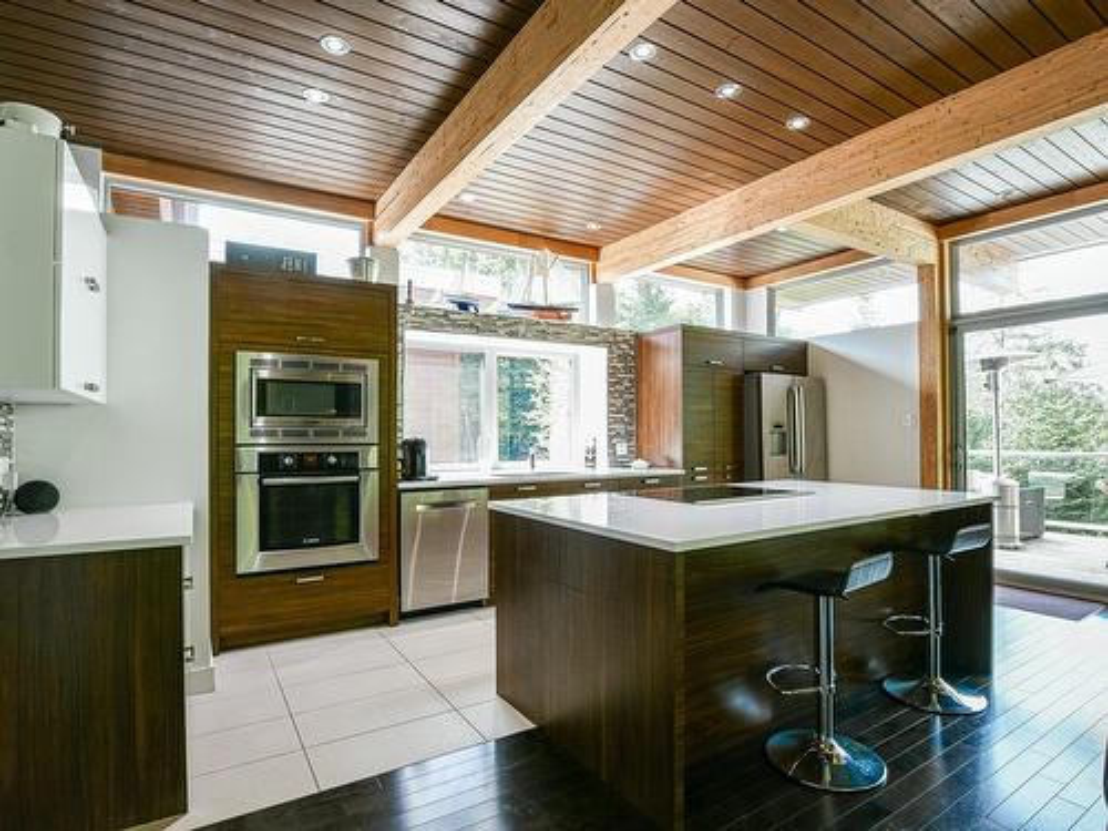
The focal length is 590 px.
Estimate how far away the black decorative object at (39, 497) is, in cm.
245.7
